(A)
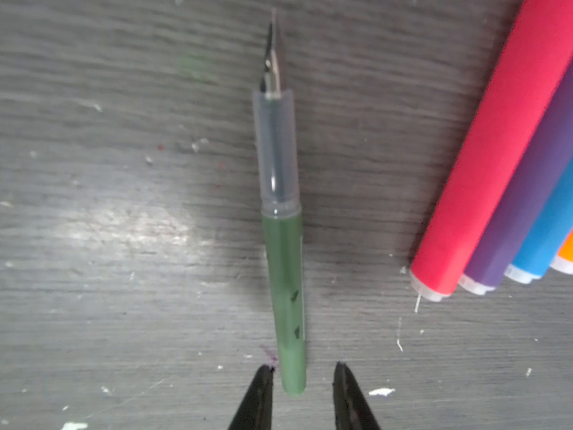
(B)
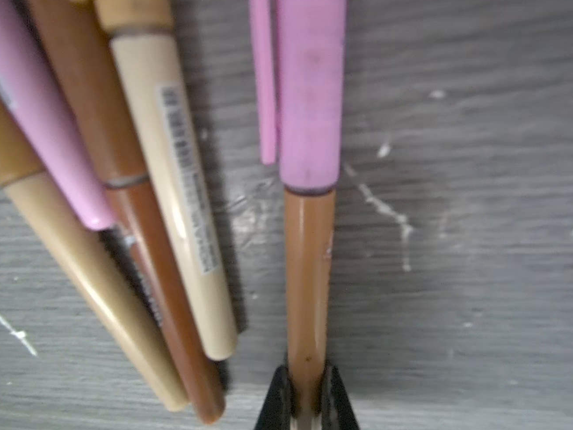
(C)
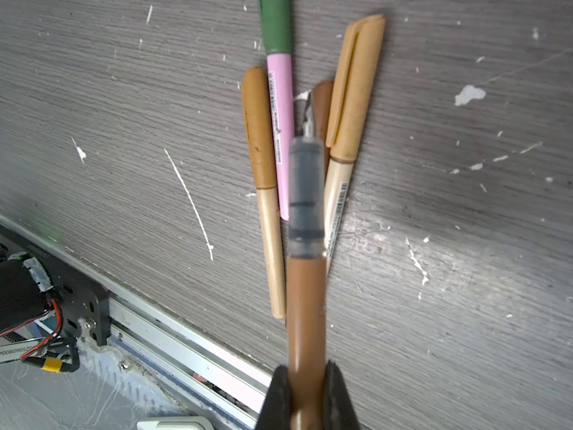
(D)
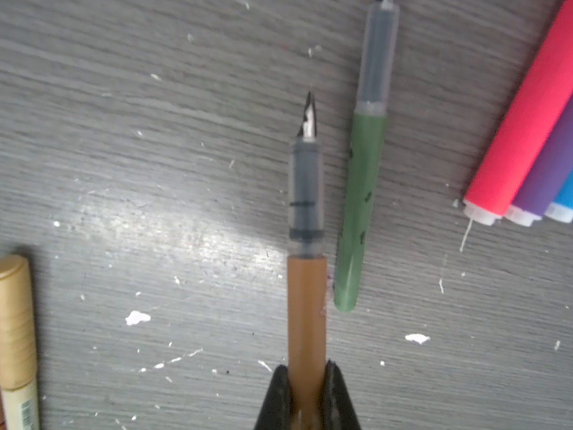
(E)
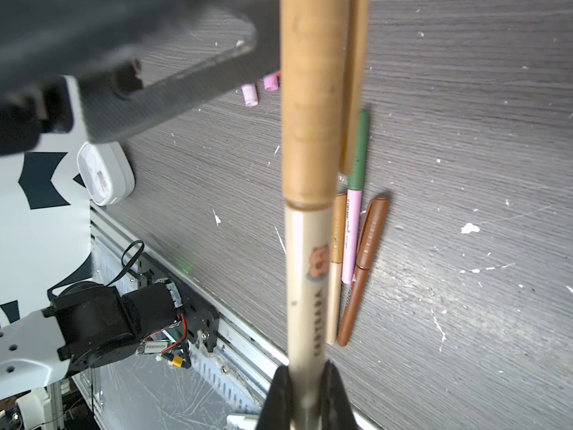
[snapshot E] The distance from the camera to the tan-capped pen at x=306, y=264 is 69 millimetres.
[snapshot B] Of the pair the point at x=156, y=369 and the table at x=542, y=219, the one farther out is the point at x=156, y=369.
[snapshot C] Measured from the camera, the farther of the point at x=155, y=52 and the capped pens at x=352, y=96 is the point at x=155, y=52.
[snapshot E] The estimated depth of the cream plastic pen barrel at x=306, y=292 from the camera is 72 millimetres.
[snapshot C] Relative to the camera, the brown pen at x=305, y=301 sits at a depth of 80 millimetres.
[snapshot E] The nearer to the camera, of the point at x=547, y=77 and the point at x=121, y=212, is the point at x=547, y=77.
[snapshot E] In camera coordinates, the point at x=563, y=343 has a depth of 173 millimetres.
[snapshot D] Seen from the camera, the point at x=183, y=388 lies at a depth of 158 millimetres.
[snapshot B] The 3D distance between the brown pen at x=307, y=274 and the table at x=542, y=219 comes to 57 millimetres.
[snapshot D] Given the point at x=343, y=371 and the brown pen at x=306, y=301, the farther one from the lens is the point at x=343, y=371.
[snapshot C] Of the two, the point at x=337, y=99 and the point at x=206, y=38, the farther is the point at x=206, y=38.
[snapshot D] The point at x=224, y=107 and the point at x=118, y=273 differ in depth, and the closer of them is the point at x=224, y=107.
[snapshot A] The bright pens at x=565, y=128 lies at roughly 73 millimetres from the camera.
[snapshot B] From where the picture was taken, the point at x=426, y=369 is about 88 millimetres away.
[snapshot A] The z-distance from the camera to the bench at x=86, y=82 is 75 millimetres.
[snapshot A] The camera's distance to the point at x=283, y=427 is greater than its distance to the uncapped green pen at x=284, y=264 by 56 millimetres.
